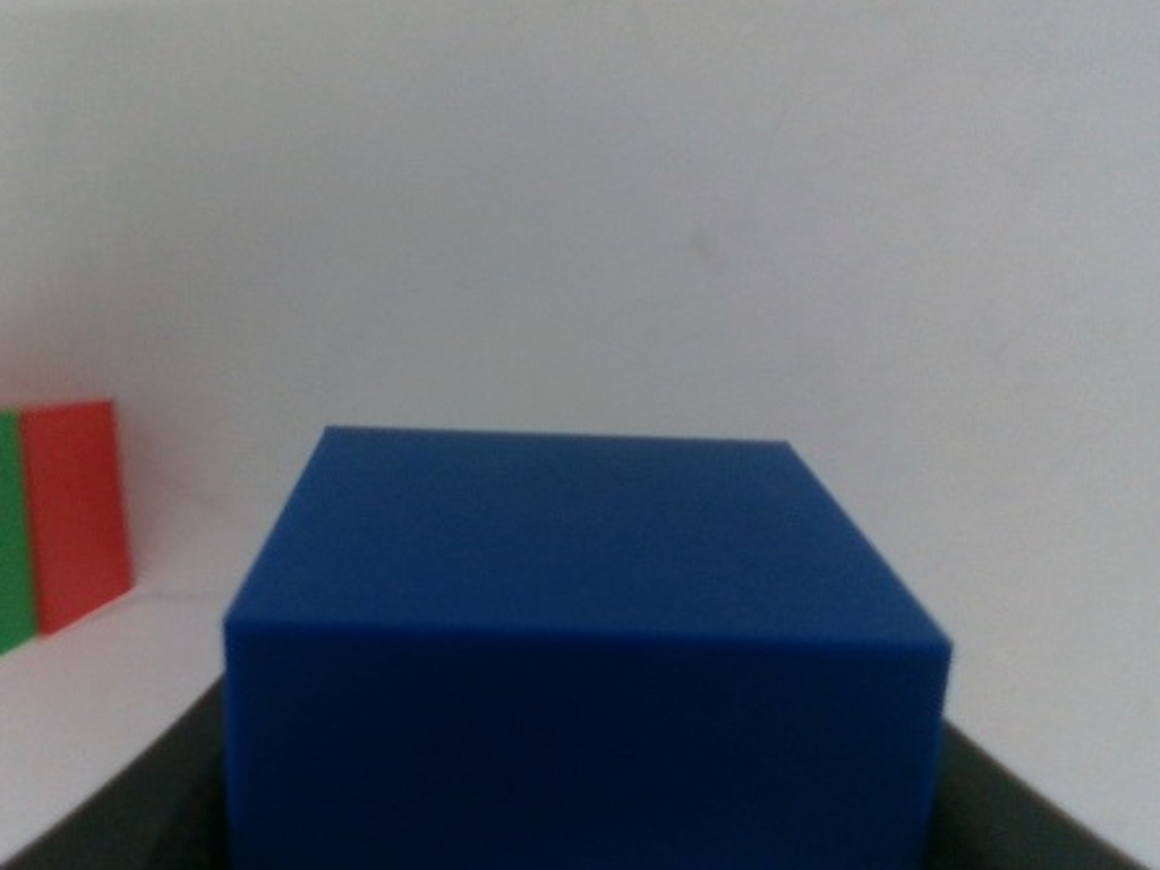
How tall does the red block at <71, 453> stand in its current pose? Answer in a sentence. It's 44 mm tall.
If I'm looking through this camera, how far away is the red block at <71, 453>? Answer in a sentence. The camera is 266 mm from the red block at <71, 453>.
